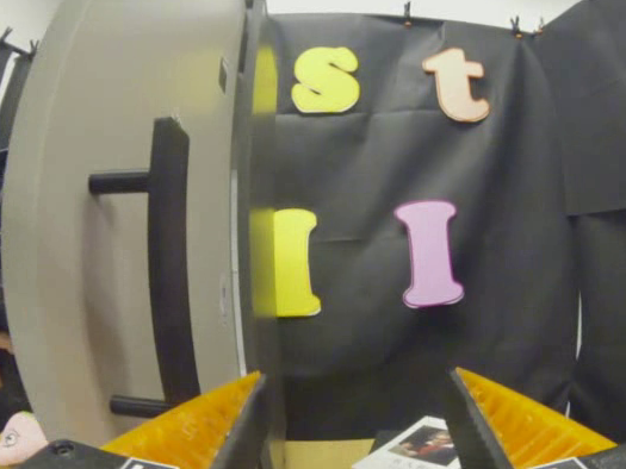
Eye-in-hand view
camera-to-spot at pixel (537, 457) distance (cm): 7.3
the spot at pixel (289, 257) observed depth (cm): 84.2
the spot at pixel (390, 346) observed depth (cm): 80.3
the spot at pixel (338, 389) range from camera (cm): 82.0
depth at the spot at pixel (347, 144) (cm): 84.1
